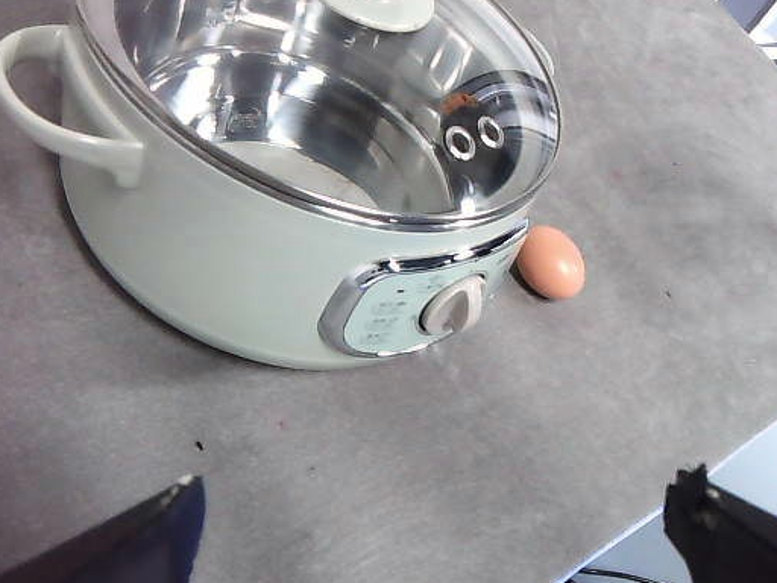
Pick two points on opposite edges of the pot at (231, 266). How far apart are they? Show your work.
True size ≈ 23.6 cm
Edges: (62, 181), (545, 181)
Size in the image = 545 − 62 = 483 px
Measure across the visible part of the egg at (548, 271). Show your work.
True size ≈ 4.8 cm
Edges: (538, 293), (567, 235)
Size in the image = √((567 − 538)² + (293 − 235)²) = 65 px
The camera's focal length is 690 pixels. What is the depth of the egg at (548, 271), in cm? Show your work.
Depth = focal length × true size ÷ size in the image = 690 × 4.8 ÷ 65 = 51.0 cm
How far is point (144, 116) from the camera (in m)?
0.263
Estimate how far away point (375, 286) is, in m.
0.305
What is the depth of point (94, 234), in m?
0.331
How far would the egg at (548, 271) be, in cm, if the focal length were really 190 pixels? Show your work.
Depth = focal length × true size ÷ size in the image = 190 × 4.8 ÷ 65 = 14.0 cm
